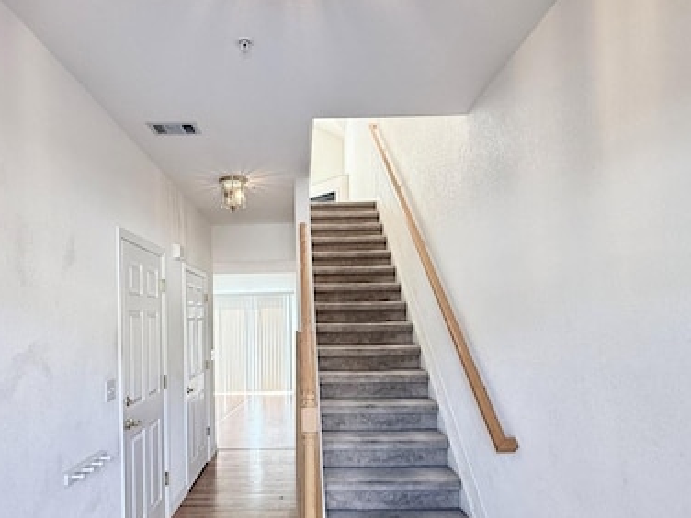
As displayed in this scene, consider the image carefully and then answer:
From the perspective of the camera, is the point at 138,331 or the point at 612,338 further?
the point at 138,331

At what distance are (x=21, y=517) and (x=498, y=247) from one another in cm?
223

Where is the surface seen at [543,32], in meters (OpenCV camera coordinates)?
(0.71, -0.82, 2.00)

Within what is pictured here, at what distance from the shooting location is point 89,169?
7.58 ft

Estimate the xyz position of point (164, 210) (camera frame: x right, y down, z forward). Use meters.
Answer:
(-1.38, -0.35, 3.60)

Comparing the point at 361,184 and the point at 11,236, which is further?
the point at 361,184

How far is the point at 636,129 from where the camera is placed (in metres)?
1.45

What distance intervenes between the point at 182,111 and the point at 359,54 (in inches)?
39.6

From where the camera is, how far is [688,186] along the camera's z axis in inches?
49.2

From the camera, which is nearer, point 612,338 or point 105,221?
point 612,338

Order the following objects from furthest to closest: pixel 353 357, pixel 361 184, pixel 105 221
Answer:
pixel 361 184
pixel 353 357
pixel 105 221

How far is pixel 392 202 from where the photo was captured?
4.76 metres

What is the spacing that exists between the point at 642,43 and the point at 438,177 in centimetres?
195

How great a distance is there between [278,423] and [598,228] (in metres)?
6.06

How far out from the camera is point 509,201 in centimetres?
226

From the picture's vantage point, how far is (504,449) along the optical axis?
2.06 meters

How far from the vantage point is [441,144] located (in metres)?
3.32

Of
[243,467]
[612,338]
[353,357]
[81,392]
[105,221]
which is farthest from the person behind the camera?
[243,467]

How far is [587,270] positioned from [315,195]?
22.0 ft

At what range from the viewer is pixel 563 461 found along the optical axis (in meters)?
1.74

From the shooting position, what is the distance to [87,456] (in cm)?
206

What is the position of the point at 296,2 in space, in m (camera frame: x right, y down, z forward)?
(-0.18, -0.84, 1.74)

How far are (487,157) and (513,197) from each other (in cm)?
40
